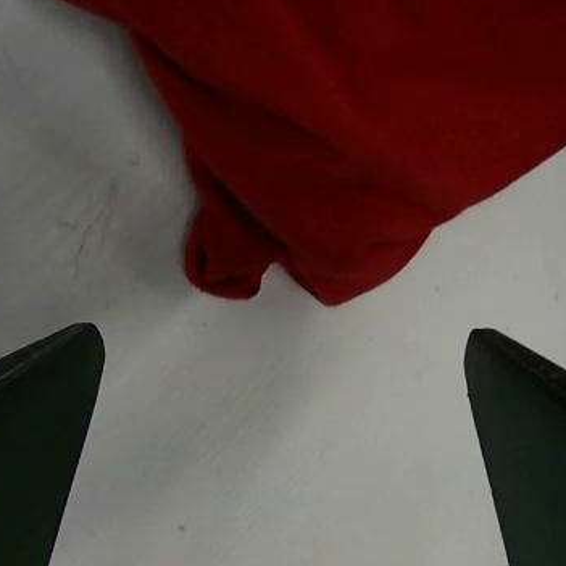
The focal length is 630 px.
1. Where does the cloth at 371,44 sit laterally compared with the fingertips?
Should be 0.023 metres right.
2. The cloth at 371,44 is how far from the camera?
0.171 metres from the camera.
